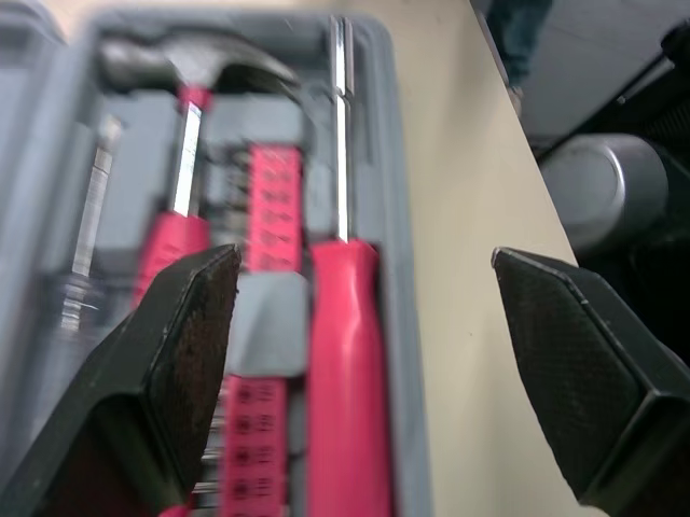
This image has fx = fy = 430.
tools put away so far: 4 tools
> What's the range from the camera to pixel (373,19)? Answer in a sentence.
I'd estimate 17.7 centimetres.
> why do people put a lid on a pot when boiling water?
the lid keeps the heat in so the water boils faster.
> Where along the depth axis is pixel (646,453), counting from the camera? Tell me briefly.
Depth: 5.8 centimetres.
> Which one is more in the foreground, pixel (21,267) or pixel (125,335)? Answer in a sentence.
Pixel (125,335) is closer to the camera.
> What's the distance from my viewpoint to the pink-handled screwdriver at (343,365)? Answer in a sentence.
I'd estimate 11.7 centimetres.
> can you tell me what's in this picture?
a grey tool case with a pink-handled hammer, a screwdriver and other tools sits on a table, with two dark gripper fingers in front.
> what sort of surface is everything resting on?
it's a plain, light beige tabletop.
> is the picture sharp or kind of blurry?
kind of blurry
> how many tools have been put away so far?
4 tools have been put away so far.
